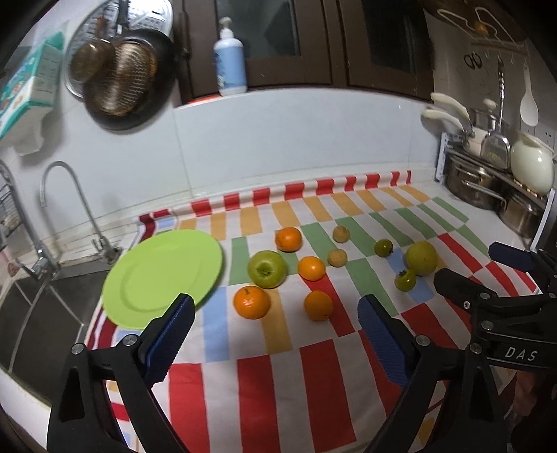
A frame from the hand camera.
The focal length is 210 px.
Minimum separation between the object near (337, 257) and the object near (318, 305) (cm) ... 6.8
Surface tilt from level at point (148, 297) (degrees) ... 1
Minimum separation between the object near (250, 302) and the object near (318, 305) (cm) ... 3.8
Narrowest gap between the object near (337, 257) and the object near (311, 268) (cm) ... 2.2
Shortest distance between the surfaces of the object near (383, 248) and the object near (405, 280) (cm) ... 5.4
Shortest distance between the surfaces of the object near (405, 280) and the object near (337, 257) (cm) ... 7.5
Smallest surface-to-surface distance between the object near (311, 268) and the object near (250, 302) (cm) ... 5.7
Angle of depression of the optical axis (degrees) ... 33
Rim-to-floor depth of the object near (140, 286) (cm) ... 1.5
